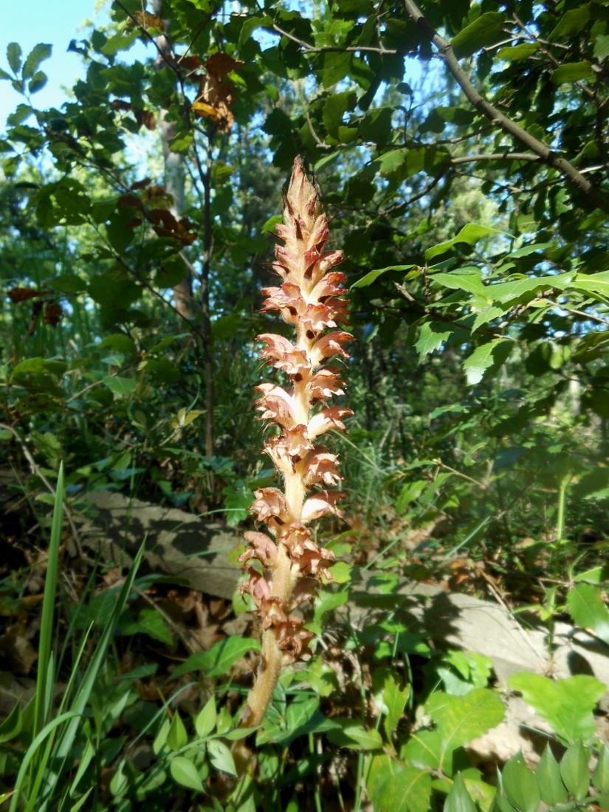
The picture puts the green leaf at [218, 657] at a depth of 16.4 inches.
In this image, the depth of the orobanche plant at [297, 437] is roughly 12.1 inches.
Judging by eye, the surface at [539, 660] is 20.4 inches from the camera.
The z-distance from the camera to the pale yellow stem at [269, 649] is 12.0 inches.
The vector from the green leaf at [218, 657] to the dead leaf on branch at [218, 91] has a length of 21.4 inches.
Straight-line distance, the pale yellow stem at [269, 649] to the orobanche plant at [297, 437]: 4.7 inches.
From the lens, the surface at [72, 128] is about 26.1 inches away.
